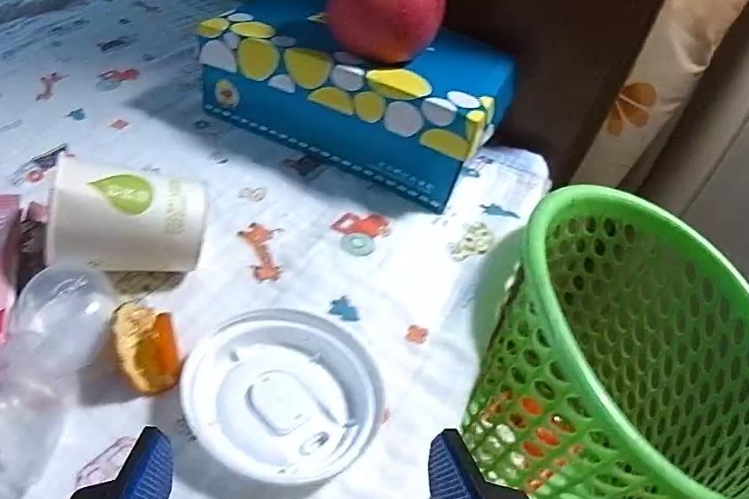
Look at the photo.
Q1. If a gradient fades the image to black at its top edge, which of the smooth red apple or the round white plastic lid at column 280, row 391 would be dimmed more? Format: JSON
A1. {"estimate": "the smooth red apple"}

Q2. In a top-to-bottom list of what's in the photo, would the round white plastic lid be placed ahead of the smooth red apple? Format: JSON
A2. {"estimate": "no"}

